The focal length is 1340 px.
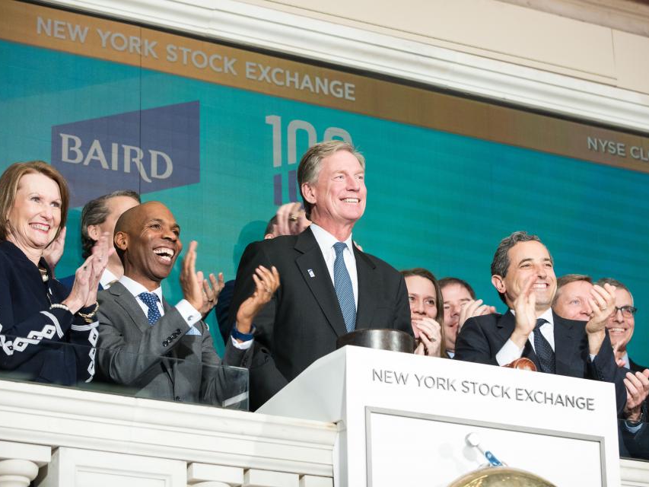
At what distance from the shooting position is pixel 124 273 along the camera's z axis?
15.9 feet

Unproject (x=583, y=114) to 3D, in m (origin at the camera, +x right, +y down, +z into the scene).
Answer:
(1.36, -0.68, 7.08)

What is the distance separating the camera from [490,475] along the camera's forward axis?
11.7ft

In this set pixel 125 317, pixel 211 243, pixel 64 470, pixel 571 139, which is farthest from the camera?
pixel 571 139

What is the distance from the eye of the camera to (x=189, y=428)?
3.70 meters

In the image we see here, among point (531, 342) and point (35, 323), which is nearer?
point (35, 323)

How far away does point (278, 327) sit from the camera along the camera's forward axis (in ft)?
14.9

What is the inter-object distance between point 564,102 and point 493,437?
3613 millimetres

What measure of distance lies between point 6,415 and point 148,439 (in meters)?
0.39

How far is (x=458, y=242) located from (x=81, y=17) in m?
2.08

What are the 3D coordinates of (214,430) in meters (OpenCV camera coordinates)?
(-0.30, 0.52, 3.71)

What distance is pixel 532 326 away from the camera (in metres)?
4.84

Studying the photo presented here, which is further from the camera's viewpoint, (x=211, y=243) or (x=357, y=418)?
(x=211, y=243)

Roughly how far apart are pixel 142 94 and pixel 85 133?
353mm

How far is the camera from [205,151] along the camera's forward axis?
235 inches

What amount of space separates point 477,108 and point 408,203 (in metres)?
0.72

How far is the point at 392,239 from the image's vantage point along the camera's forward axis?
20.8 ft

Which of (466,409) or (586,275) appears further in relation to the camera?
(586,275)

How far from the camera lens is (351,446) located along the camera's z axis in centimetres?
357

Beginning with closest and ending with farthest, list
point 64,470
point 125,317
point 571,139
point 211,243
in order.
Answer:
point 64,470 < point 125,317 < point 211,243 < point 571,139

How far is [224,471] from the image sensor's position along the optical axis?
12.1 ft

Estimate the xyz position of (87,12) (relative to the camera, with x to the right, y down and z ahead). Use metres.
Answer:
(-1.05, -1.02, 5.94)

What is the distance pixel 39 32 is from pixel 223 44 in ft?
2.94
